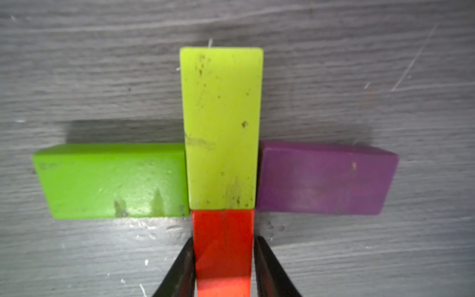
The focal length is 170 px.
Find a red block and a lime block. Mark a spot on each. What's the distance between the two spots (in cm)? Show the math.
Red block: pixel (222, 259), depth ≈ 7.8 cm
Lime block: pixel (221, 123), depth ≈ 6.1 cm
Difference across the image ≈ 5.7 cm
Depth difference = 7.8 − 6.1 = 1.7 cm
Distance = √(difference across the image² + depth difference²) = √(5.7² + 1.7²) = 5.9 cm
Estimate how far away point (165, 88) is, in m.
0.070
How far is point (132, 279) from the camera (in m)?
0.099
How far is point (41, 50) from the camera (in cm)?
6.5
